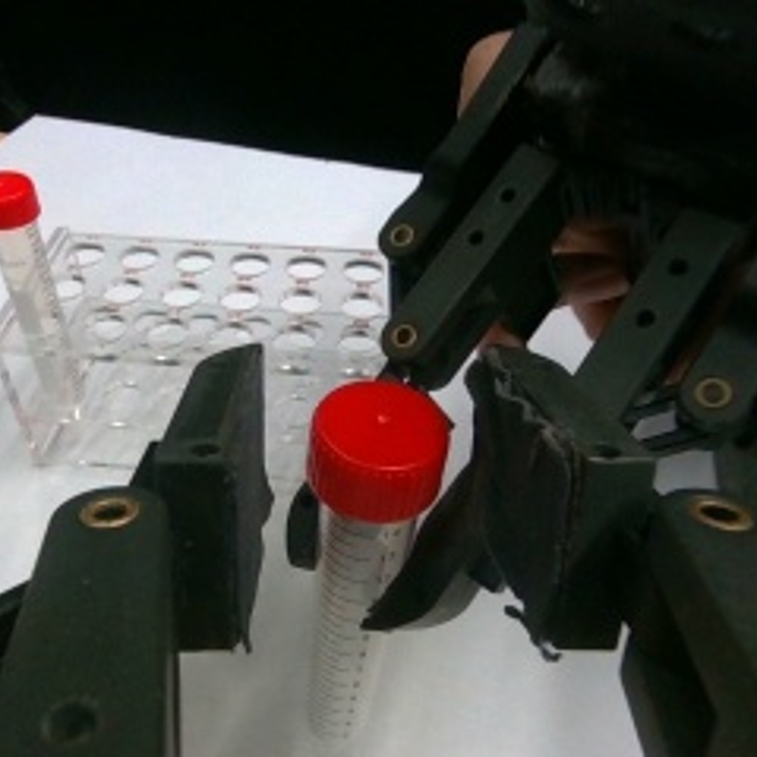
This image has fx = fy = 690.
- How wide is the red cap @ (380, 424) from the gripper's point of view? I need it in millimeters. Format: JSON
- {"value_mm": 20}
